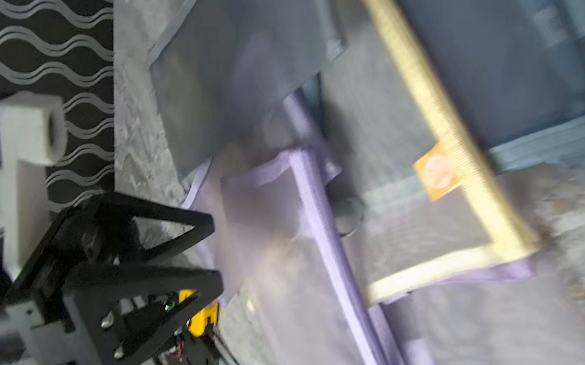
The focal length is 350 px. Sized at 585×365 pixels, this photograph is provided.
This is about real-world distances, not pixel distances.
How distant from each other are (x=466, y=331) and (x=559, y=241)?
69mm

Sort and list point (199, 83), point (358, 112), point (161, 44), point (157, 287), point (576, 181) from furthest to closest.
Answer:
point (161, 44) > point (199, 83) > point (358, 112) > point (157, 287) > point (576, 181)

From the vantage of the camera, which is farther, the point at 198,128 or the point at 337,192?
the point at 198,128

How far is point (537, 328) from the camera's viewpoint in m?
0.170

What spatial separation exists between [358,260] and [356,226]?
0.076ft

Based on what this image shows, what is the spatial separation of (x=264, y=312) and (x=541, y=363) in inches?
8.40

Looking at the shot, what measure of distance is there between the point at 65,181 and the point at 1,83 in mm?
166

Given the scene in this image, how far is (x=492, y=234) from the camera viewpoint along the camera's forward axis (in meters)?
0.159

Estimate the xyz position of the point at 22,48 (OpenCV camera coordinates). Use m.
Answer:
(-0.385, -0.176, 0.528)

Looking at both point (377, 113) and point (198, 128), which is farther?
point (198, 128)

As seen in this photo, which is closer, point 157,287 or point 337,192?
point 157,287

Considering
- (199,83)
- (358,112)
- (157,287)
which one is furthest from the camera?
(199,83)

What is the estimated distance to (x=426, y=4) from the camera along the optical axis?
0.586 ft

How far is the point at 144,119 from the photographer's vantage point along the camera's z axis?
1.581ft

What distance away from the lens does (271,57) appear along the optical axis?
0.234 meters

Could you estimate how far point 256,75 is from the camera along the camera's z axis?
0.815 feet

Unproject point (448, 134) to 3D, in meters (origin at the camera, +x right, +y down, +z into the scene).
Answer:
(0.076, -0.021, 0.169)

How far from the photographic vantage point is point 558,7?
0.140 metres

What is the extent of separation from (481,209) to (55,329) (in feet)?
0.712

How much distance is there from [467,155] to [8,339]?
25.5cm

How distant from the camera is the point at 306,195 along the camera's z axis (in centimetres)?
22.1

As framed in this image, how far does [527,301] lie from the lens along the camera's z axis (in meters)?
0.172

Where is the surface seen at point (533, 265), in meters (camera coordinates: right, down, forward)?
(0.120, 0.039, 0.168)
